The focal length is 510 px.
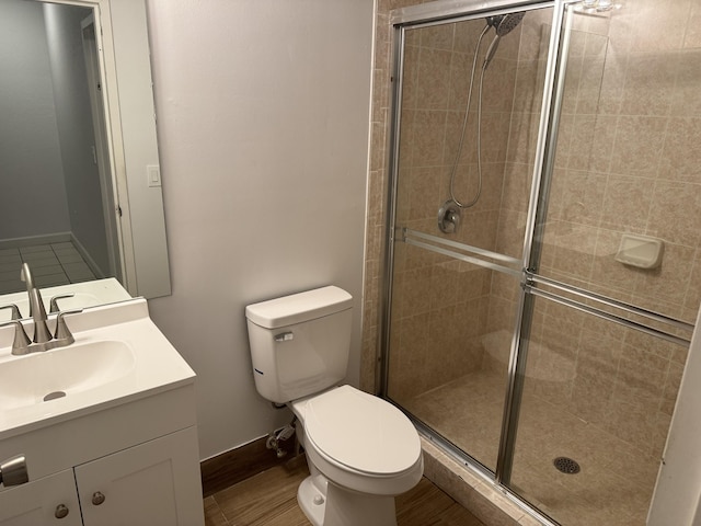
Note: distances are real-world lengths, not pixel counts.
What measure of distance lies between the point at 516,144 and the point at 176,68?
4.38 feet

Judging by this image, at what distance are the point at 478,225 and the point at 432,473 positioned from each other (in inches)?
42.5

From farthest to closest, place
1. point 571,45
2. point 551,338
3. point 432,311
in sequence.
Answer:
1. point 432,311
2. point 551,338
3. point 571,45

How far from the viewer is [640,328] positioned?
5.25ft

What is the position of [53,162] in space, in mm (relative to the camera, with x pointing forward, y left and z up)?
(1509, 875, 295)

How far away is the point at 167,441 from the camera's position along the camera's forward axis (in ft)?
4.52

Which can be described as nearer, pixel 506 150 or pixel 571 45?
pixel 571 45

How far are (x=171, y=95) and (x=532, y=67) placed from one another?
1.25 m

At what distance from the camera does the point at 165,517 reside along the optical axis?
1.47 metres

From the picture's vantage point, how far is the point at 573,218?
1840mm

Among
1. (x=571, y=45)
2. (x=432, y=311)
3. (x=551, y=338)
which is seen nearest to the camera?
(x=571, y=45)

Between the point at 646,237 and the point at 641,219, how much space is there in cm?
7

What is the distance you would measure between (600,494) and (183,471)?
5.05 ft

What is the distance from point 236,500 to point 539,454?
1.24 meters

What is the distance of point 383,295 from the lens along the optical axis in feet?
7.97

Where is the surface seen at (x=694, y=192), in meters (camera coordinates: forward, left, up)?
(1.60, -1.08, 0.22)

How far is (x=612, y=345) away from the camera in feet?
6.34

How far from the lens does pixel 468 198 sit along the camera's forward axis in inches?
87.7

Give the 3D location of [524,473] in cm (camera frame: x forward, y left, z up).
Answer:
(200, -68, -82)

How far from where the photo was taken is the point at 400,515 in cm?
201

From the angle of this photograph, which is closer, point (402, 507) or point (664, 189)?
point (664, 189)

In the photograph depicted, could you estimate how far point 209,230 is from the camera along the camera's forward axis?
72.6 inches

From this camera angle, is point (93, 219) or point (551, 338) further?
point (551, 338)
